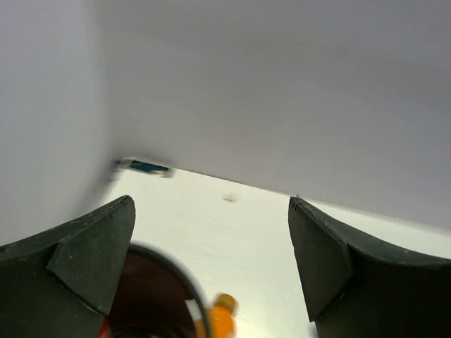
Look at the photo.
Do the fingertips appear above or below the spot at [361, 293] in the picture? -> Above
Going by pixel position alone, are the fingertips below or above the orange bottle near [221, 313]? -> Above
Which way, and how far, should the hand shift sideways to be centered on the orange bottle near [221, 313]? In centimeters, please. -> Right 0.8 cm
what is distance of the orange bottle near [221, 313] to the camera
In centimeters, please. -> 43.6 cm
